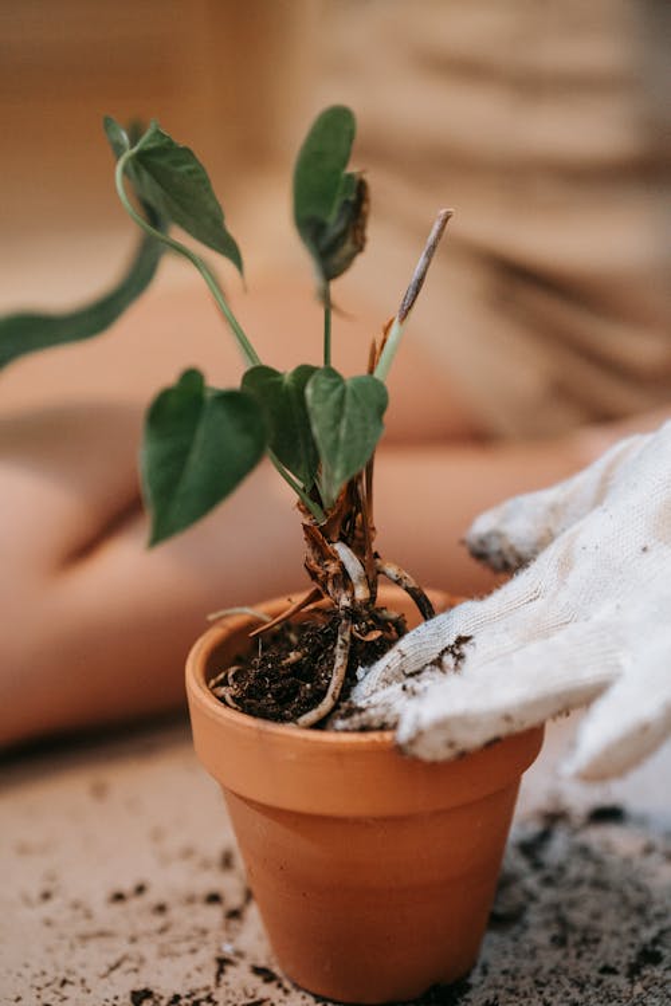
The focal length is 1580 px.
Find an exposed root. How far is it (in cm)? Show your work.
Location: (336, 674)
Endpoints: (313, 726), (350, 612)
Apparent size = √((350 − 313)² + (726 − 612)²) = 120 px
Actual size ≈ 3.7 cm
Depth = focal length × actual size ÷ apparent size = 1580 × 3.7 ÷ 120 = 48.7 cm
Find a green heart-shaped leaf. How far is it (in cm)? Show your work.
Location: (196, 451)
Endpoints: (153, 543), (227, 390)
Apparent size = √((227 − 153)² + (543 − 390)²) = 170 px
Actual size ≈ 4.7 cm
Depth = focal length × actual size ÷ apparent size = 1580 × 4.7 ÷ 170 = 43.7 cm
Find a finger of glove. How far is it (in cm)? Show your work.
Location: (509, 694)
Endpoints: (399, 739), (619, 645)
Apparent size = √((619 − 399)² + (739 − 645)²) = 239 px
Actual size ≈ 6.8 cm
Depth = focal length × actual size ÷ apparent size = 1580 × 6.8 ÷ 239 = 45.0 cm
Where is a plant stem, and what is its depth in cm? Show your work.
Location: (192, 258)
Endpoints: (117, 161), (259, 362)
Apparent size = √((259 − 117)² + (362 − 161)²) = 246 px
Actual size ≈ 7.8 cm
Depth = focal length × actual size ÷ apparent size = 1580 × 7.8 ÷ 246 = 50.1 cm
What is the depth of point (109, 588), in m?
0.664
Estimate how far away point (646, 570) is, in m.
0.486
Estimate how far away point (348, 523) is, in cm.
50.9
